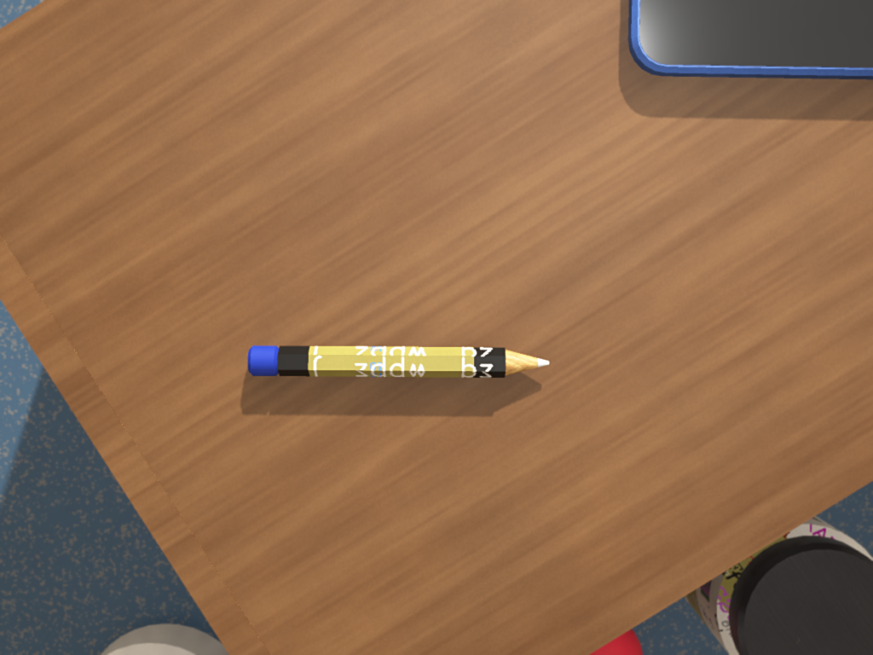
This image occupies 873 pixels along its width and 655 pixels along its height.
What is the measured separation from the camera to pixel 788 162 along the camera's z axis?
304mm

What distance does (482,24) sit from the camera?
0.302m

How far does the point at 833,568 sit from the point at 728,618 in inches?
1.76

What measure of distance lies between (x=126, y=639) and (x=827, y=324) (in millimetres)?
356

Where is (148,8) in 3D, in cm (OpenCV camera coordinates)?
(-8.4, -9.3, 30.2)

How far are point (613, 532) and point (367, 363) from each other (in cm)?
9.0

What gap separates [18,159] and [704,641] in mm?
387

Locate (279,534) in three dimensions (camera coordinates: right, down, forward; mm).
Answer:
(-47, 62, 309)

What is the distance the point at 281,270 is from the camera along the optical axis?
0.305 meters

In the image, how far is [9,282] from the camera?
0.305 metres

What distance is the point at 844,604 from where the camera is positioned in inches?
15.05

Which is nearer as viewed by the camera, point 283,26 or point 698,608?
point 283,26

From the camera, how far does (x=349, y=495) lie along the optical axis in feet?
1.011

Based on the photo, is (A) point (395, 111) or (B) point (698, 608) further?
(B) point (698, 608)

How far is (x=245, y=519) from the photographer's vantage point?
30.9 centimetres

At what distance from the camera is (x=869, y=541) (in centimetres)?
50.8

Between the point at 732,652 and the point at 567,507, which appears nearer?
the point at 567,507
